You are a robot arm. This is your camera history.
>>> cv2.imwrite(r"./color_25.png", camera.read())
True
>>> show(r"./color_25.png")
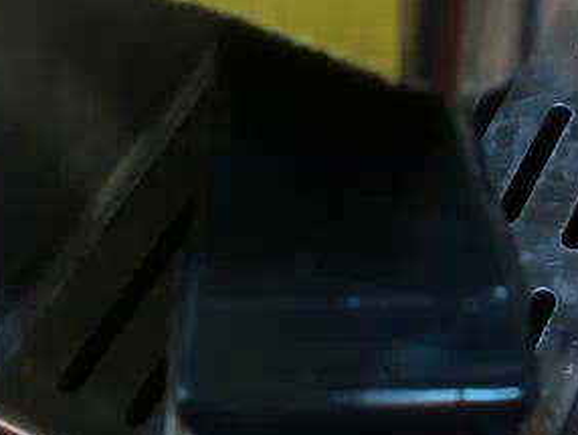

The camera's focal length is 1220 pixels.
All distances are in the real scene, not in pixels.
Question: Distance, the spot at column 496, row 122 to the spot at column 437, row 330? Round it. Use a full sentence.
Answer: The real-world distance between the spot at column 496, row 122 and the spot at column 437, row 330 is approximately 21 centimetres.

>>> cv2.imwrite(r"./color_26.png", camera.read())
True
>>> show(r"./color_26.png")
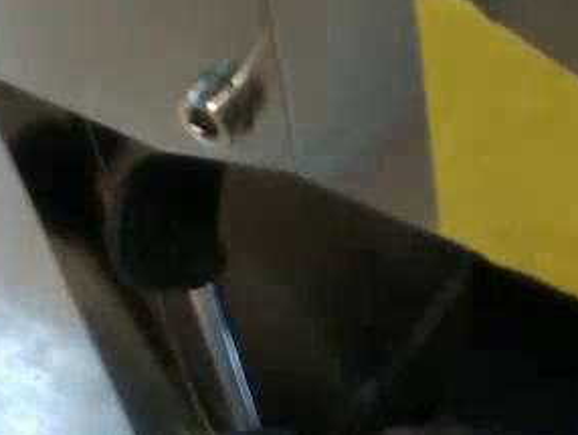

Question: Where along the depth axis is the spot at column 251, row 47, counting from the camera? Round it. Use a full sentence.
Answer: Looking through the camera, the spot at column 251, row 47 is about 17 centimetres away.

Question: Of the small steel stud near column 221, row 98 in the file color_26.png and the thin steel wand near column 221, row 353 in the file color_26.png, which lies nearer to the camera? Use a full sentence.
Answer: Measured from the camera, the closer of the small steel stud near column 221, row 98 in the file color_26.png and the thin steel wand near column 221, row 353 in the file color_26.png is the small steel stud.

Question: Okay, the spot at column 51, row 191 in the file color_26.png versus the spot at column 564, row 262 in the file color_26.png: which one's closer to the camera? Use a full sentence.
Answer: Of the spot at column 51, row 191 in the file color_26.png and the spot at column 564, row 262 in the file color_26.png, the shallower in depth is the spot at column 564, row 262 in the file color_26.png.

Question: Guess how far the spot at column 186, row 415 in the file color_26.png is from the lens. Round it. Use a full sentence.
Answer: The spot at column 186, row 415 in the file color_26.png sits 30 centimetres from the camera.

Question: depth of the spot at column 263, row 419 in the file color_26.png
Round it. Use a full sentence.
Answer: Along the camera's viewing axis, the spot at column 263, row 419 in the file color_26.png is 32 centimetres out.

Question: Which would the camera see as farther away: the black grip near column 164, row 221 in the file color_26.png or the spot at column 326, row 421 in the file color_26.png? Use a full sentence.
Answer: Ranking the black grip near column 164, row 221 in the file color_26.png and the spot at column 326, row 421 in the file color_26.png by depth, the farther comes out as the spot at column 326, row 421 in the file color_26.png.

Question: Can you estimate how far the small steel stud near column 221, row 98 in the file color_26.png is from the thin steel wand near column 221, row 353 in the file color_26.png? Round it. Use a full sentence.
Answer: Taking depth into account, the thin steel wand near column 221, row 353 in the file color_26.png and the small steel stud near column 221, row 98 in the file color_26.png are 11 centimetres apart.

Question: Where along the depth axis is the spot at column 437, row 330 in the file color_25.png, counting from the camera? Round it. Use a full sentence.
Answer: The spot at column 437, row 330 in the file color_25.png sits 9 centimetres from the camera.

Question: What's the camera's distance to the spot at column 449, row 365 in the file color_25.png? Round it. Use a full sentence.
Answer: Measured from the camera, the spot at column 449, row 365 in the file color_25.png is 9 centimetres away.

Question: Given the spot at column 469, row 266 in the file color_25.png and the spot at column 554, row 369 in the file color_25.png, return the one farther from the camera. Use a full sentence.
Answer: Measured from the camera, the farther of the spot at column 469, row 266 in the file color_25.png and the spot at column 554, row 369 in the file color_25.png is the spot at column 554, row 369 in the file color_25.png.

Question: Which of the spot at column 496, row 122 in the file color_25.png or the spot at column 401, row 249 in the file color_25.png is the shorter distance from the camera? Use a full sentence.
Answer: Between the spot at column 496, row 122 in the file color_25.png and the spot at column 401, row 249 in the file color_25.png, the lens is nearest to the spot at column 401, row 249 in the file color_25.png.

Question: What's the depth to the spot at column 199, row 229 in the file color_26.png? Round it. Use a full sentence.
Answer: The spot at column 199, row 229 in the file color_26.png is at a depth of 25 centimetres.

